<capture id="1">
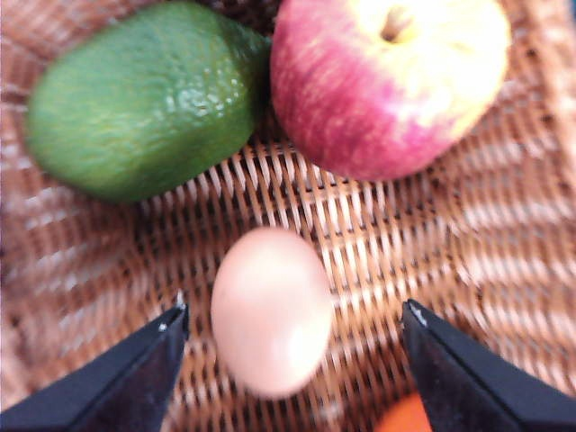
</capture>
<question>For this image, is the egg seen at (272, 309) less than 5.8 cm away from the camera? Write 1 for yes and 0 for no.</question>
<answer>0</answer>
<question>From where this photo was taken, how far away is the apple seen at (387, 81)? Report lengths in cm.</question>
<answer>approx. 10.4 cm</answer>
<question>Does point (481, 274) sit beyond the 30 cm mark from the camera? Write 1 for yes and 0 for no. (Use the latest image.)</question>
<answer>0</answer>
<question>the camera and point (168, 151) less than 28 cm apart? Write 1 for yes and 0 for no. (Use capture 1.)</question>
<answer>1</answer>
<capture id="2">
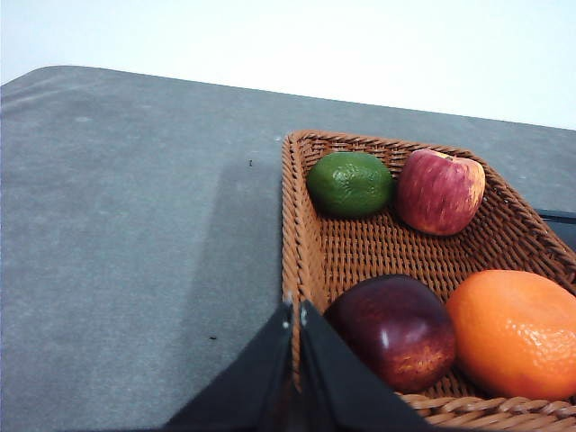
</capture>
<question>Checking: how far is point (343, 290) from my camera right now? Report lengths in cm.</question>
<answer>approx. 29.3 cm</answer>
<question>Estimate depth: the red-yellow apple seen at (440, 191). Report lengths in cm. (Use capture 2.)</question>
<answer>approx. 33.1 cm</answer>
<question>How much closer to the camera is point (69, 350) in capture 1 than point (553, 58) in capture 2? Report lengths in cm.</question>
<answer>56.2 cm</answer>
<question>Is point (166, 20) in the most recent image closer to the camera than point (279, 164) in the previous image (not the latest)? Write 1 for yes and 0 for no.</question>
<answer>0</answer>
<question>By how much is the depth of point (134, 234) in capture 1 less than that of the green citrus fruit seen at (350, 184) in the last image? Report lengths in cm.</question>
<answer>17.3 cm</answer>
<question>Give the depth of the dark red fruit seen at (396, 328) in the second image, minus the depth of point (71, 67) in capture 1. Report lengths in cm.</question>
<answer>7.9 cm</answer>
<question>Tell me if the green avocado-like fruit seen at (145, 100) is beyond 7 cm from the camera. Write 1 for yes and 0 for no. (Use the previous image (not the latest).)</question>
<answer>1</answer>
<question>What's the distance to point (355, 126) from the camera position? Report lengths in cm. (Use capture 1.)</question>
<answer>approx. 11.0 cm</answer>
